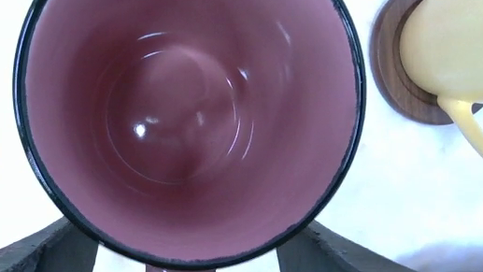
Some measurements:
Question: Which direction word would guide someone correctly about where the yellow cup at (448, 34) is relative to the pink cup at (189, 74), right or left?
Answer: Right.

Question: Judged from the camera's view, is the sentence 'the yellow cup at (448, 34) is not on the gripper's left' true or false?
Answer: True.

